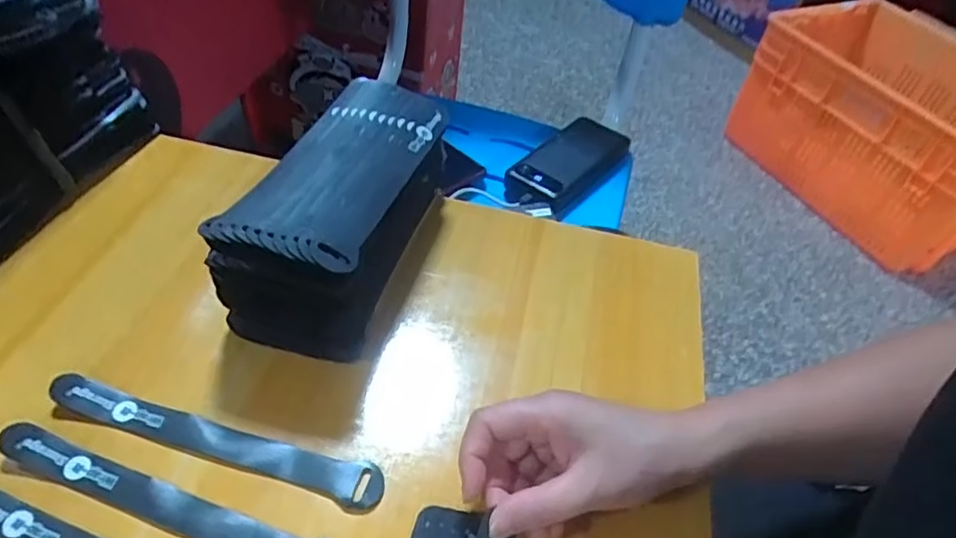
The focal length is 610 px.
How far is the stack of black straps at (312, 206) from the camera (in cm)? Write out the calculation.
Edges: (380, 82), (256, 343)
True span ≈ 20.3 cm
Apparent span = √((380 − 256)² + (343 − 82)²) = 289 px
Distance = focal length × true span / apparent span = 610 × 20.3 / 289 = 42.8 cm
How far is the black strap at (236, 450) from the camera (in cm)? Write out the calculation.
Edges: (49, 394), (383, 494)
True span ≈ 20.4 cm
Apparent span = √((383 − 49)² + (494 − 394)²) = 349 px
Distance = focal length × true span / apparent span = 610 × 20.4 / 349 = 35.7 cm
